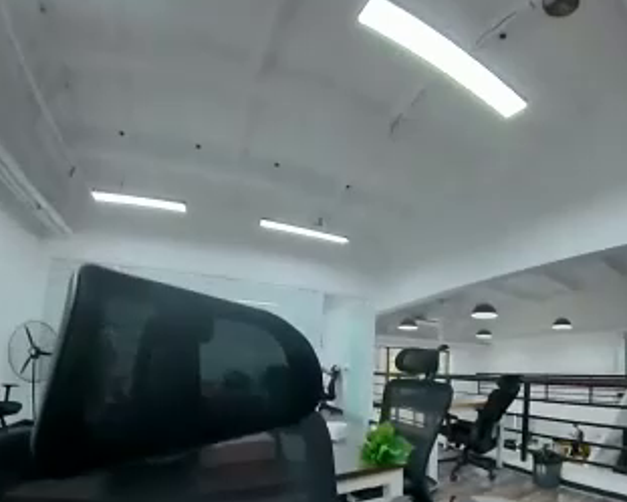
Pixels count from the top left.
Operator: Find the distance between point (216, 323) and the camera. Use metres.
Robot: 0.39 metres
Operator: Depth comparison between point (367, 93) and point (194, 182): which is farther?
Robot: point (194, 182)
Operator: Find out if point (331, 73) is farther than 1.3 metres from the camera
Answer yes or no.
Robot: yes
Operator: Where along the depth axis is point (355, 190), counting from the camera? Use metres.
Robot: 4.90 metres
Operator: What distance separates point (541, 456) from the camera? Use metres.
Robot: 1.67 metres
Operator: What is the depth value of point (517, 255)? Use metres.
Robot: 2.82 metres
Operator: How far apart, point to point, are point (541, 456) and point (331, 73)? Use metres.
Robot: 4.13 metres
